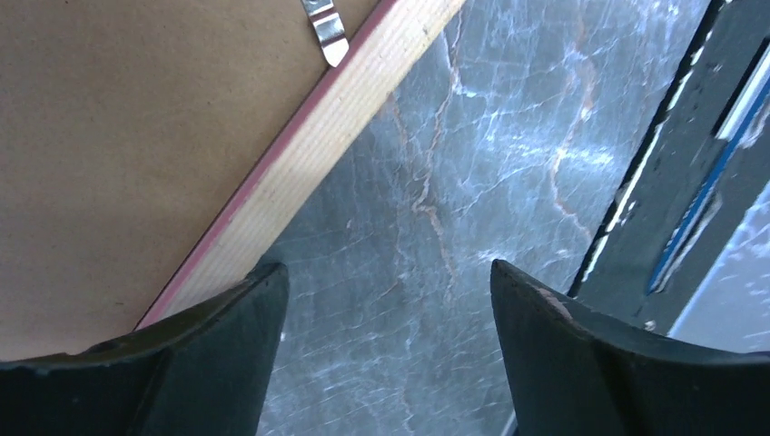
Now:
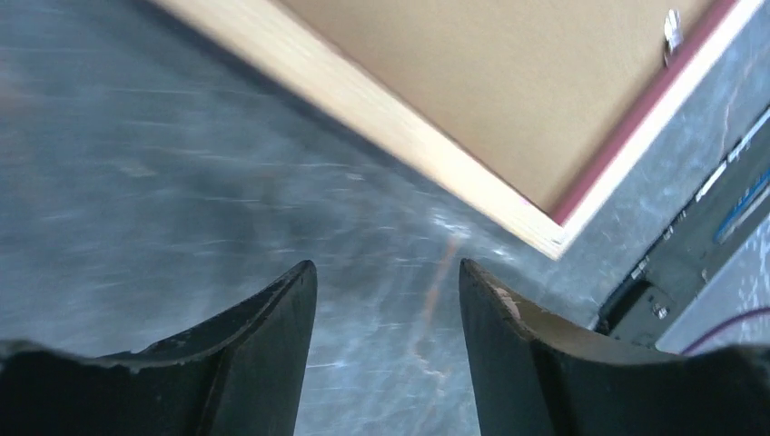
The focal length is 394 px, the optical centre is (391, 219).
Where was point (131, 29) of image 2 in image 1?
out of view
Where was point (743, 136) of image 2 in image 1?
[615, 204]
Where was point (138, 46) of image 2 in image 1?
out of view
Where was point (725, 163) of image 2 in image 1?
[606, 235]
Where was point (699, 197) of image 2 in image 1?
[589, 276]
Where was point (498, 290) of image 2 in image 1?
on the gripper
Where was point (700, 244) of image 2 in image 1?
[629, 303]
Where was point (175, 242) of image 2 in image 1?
out of view
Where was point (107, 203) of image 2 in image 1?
out of view
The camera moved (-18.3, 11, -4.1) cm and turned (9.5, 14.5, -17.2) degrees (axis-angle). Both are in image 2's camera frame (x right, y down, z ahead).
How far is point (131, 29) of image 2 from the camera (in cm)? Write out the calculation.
Match in image 1: out of view, so can't triangulate
Depth by eye ≈ 10.4 cm
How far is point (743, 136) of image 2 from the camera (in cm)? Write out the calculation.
Match in image 1: (615, 204)
Lens distortion: small
With the camera's turn undone = (615, 204) rotated by (-9.5, -14.5, 17.2) degrees = (487, 315)
Disparity in x = 487 − 743 = -256 px
Pixels from centre = 487 − 391 = 96 px
Depth = (focal length × move right − pixels from centre × move ahead) ÷ disparity = (394 × (-18.3) − 96 × (-4.1)) ÷ (-256) = (-7210.2 − (-393.6)) ÷ (-256) = -6816.6 ÷ (-256) = 26.6 cm
